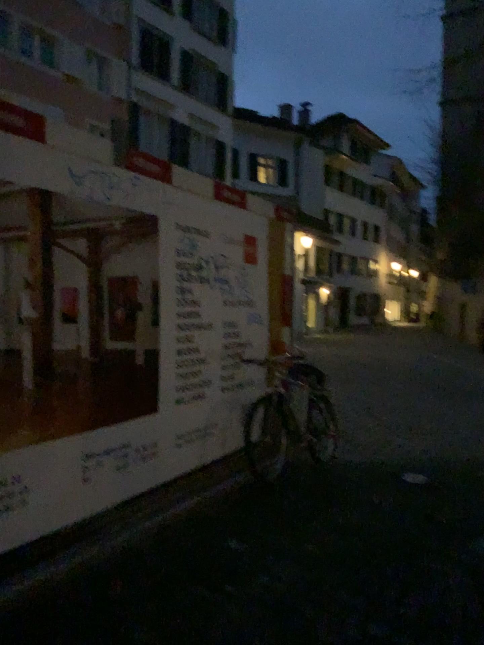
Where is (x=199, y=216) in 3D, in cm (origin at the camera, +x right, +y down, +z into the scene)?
(-30, -72, 387)

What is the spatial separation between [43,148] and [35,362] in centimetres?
109

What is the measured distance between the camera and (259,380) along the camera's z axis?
4.63m

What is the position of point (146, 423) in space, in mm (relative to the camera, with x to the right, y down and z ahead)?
(-600, 683, 3383)

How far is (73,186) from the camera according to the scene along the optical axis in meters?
2.86

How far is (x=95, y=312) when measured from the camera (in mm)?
3006

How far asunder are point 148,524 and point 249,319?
189cm

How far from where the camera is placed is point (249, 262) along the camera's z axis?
4.45m

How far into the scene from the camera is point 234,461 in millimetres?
4371

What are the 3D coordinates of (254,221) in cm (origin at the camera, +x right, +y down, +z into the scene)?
(11, -79, 448)

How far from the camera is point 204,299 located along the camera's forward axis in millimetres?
3982

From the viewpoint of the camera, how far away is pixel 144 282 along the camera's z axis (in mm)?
3350

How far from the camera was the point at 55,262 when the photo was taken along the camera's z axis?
279 cm

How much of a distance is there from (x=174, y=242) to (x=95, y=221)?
2.34 ft

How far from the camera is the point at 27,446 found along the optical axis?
8.63 ft

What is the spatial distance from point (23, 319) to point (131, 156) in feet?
4.42
